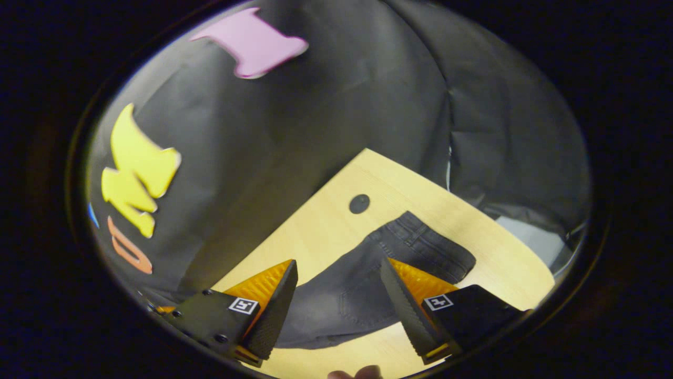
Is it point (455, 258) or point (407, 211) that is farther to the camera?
point (407, 211)

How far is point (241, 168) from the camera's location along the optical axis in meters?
0.314

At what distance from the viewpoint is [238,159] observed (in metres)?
0.301

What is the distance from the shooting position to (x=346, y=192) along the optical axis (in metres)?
0.427

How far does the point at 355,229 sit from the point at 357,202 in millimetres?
75

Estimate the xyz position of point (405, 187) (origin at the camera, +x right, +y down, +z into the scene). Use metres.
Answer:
(0.147, -0.015, 0.344)

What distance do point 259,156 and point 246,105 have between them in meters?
0.131

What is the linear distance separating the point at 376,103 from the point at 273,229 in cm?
50.7

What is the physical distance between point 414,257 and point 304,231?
0.279 metres

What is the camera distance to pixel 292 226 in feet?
1.493

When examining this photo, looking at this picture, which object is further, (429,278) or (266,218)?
(266,218)

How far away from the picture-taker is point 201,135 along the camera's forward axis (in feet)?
0.760

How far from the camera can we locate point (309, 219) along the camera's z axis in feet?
1.432

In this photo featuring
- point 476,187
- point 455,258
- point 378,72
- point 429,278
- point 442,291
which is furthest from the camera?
point 476,187

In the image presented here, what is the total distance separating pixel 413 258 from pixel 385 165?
0.275 m

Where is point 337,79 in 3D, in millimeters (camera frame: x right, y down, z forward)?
(0, -308, 313)

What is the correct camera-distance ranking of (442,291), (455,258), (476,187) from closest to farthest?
(442,291), (455,258), (476,187)

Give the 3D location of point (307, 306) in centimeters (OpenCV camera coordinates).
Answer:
(-5.8, 25.2, 25.8)

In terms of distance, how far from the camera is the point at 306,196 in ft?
1.554

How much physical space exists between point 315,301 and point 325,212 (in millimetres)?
243

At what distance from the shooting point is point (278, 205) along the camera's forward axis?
1.412ft

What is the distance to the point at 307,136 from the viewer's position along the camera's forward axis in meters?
0.366

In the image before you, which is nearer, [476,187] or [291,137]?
[291,137]
